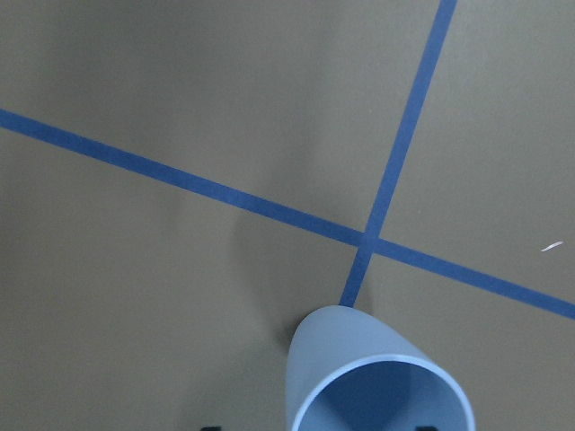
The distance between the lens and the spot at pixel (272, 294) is 34.1 centimetres.
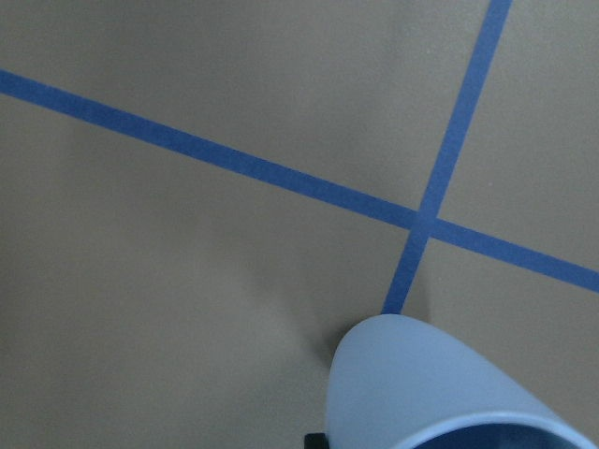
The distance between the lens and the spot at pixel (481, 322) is 22.7 centimetres.
